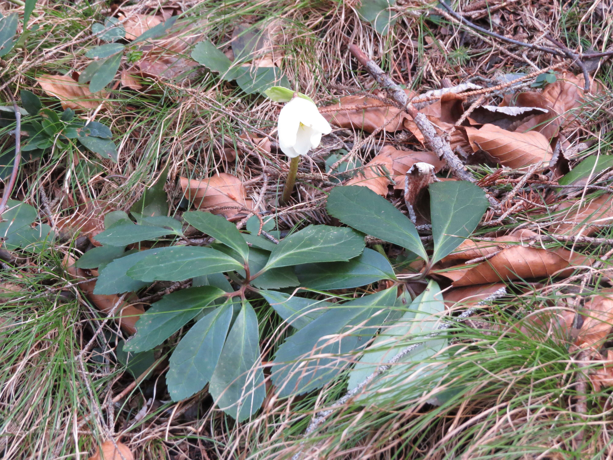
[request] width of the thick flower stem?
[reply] About 0.7 centimetres.
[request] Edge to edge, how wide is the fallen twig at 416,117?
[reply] 0.8 centimetres, roughly.
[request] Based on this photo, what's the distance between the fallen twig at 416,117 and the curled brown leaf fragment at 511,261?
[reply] My estimate is 12.8 centimetres.
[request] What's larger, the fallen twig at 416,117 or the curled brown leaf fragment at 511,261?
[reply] The fallen twig.
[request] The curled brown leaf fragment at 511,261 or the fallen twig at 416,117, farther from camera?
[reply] The fallen twig is farther.
